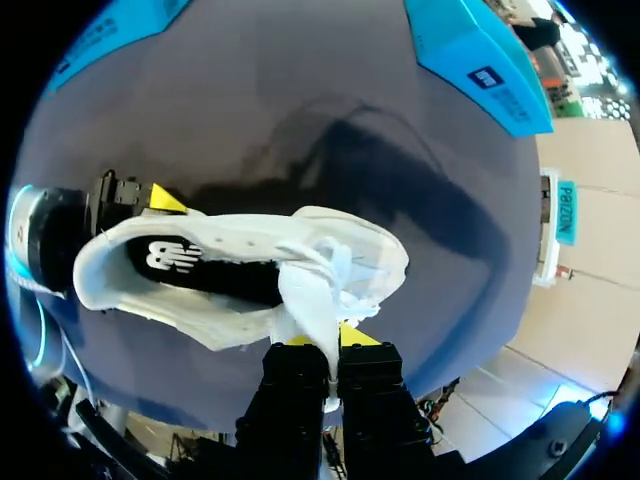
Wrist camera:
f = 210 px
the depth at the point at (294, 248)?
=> 114 millimetres.
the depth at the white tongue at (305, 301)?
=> 108 millimetres.
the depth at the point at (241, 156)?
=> 181 millimetres.
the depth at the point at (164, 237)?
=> 127 millimetres.
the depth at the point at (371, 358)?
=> 78 millimetres.
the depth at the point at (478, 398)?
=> 1346 millimetres.
